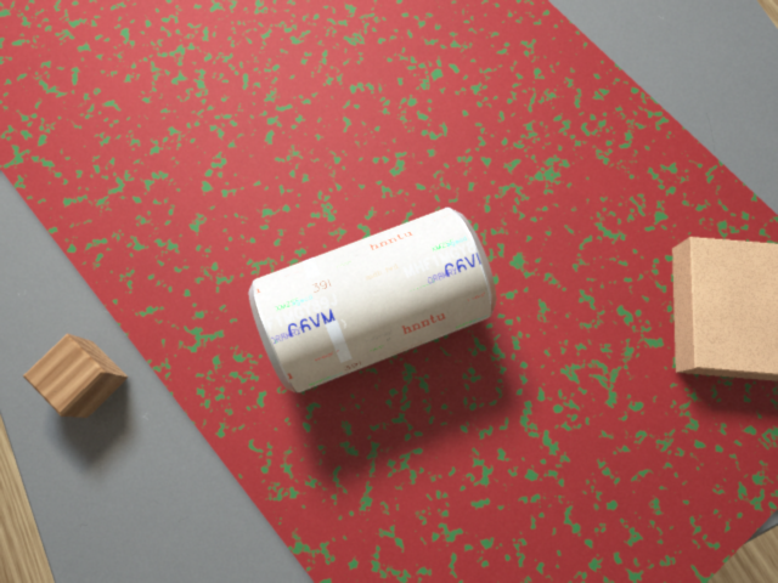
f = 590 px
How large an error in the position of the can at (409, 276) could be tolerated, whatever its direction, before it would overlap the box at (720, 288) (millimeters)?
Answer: 115 millimetres
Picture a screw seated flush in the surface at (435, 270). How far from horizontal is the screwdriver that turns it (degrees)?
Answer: 82 deg
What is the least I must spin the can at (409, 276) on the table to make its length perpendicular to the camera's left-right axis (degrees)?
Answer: 69 deg
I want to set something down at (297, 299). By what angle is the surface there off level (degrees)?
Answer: 12 deg
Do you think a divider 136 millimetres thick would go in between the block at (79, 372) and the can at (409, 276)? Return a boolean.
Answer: False
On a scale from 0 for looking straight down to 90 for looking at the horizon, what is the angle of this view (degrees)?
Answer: 14 deg
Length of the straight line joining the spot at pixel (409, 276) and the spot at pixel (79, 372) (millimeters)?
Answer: 188 millimetres
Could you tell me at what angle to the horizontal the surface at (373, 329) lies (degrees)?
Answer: 39 deg
